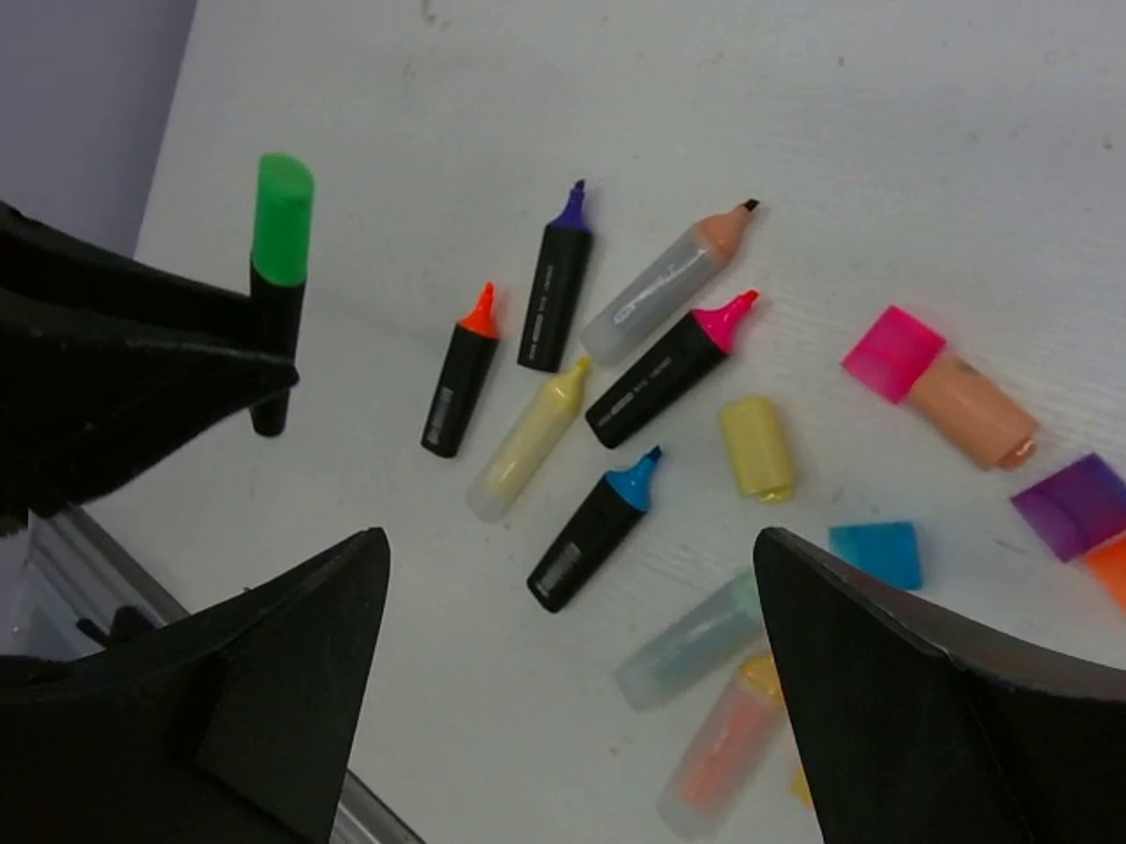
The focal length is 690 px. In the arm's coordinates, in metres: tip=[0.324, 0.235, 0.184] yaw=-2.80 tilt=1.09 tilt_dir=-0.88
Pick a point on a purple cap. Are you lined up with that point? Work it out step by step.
Purple cap: pixel (1077, 509)
Where the gripper would land if lowered straight down: (791, 511)
Offset right in the image ≈ 0.099 m
Offset up in the image ≈ 0.002 m
Image right, in the arm's axes = (cos(yaw), sin(yaw)) = (cos(-2.80), sin(-2.80)) = (-0.942, -0.335)
Image up, in the arm's axes = (-sin(yaw), cos(yaw)) = (0.335, -0.942)
Move = offset right × image right + offset up × image up = 0.099 × (-0.942, -0.335) + 0.002 × (0.335, -0.942) = (-0.093, -0.035) m
Goal = tip + move = (0.324, 0.235) + (-0.093, -0.035) = (0.231, 0.200) m
Distance to move = √((-0.093)² + (-0.035)²) = 0.099 m
Lined up (within 0.02 m)? 0.099 ≥ 0.02, so no
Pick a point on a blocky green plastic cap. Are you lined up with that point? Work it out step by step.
Blocky green plastic cap: pixel (284, 211)
Where the gripper would land if lowered straight down: (791, 511)
Offset right in the image ≈ -0.099 m
Offset up in the image ≈ 0.091 m
Image right, in the arm's axes = (cos(yaw), sin(yaw)) = (cos(-2.80), sin(-2.80)) = (-0.942, -0.335)
Image up, in the arm's axes = (-sin(yaw), cos(yaw)) = (0.335, -0.942)
Move = offset right × image right + offset up × image up = -0.099 × (-0.942, -0.335) + 0.091 × (0.335, -0.942) = (0.124, -0.053) m
Goal = tip + move = (0.324, 0.235) + (0.124, -0.053) = (0.448, 0.182) m
Distance to move = √(0.124² + (-0.053)²) = 0.135 m
Lined up (within 0.02 m)? 0.135 ≥ 0.02, so no
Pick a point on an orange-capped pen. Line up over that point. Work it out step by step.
Orange-capped pen: pixel (475, 338)
Where the gripper would land if lowered straight down: (791, 511)
Offset right in the image ≈ -0.160 m
Offset up in the image ≈ 0.092 m
Image right, in the arm's axes = (cos(yaw), sin(yaw)) = (cos(-2.80), sin(-2.80)) = (-0.942, -0.335)
Image up, in the arm's axes = (-sin(yaw), cos(yaw)) = (0.335, -0.942)
Move = offset right × image right + offset up × image up = -0.160 × (-0.942, -0.335) + 0.092 × (0.335, -0.942) = (0.182, -0.033) m
Goal = tip + move = (0.324, 0.235) + (0.182, -0.033) = (0.506, 0.202) m
Distance to move = √(0.182² + (-0.033)²) = 0.185 m
Already lined up (within 0.02 m)? 0.185 ≥ 0.02, so no
